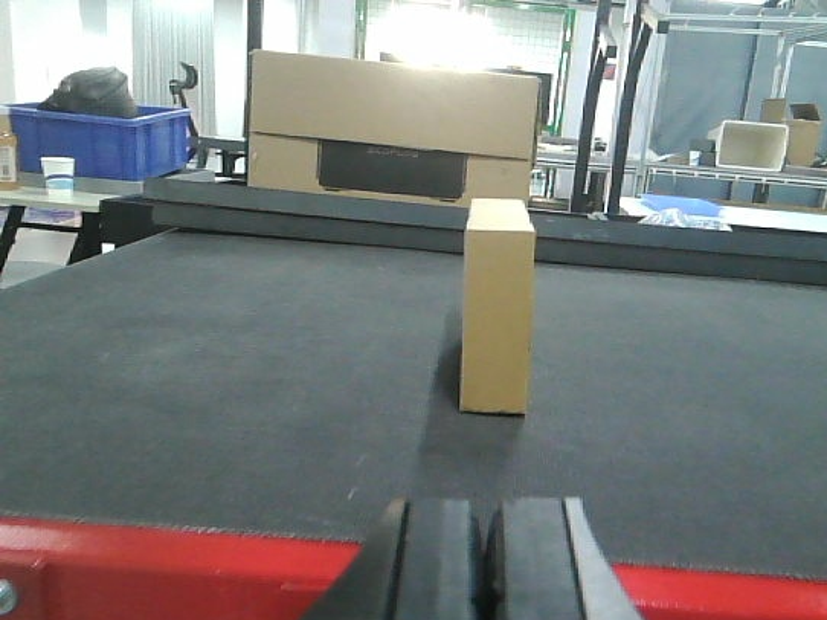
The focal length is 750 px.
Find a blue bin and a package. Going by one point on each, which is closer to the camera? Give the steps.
Blue bin: at (101, 136), depth: about 181.5 cm
Package: at (498, 304), depth: about 56.6 cm
Depths: 56.6 < 181.5
Closer to the camera: package
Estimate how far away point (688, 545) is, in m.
0.444
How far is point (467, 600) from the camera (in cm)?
9.1
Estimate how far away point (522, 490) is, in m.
0.491
